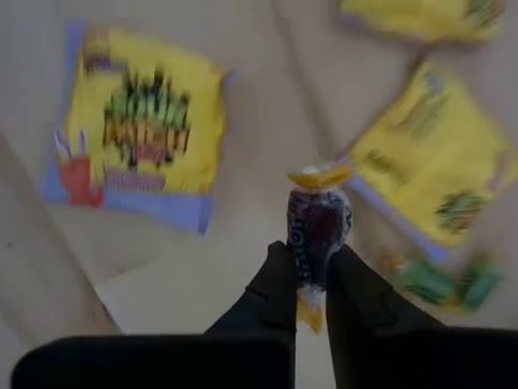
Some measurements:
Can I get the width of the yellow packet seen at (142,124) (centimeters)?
6.6 centimeters.
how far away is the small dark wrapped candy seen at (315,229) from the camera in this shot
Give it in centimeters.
9.5 centimeters.
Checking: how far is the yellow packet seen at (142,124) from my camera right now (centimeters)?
14.8 centimeters.
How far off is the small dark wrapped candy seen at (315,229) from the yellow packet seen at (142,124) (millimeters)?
93 millimeters.
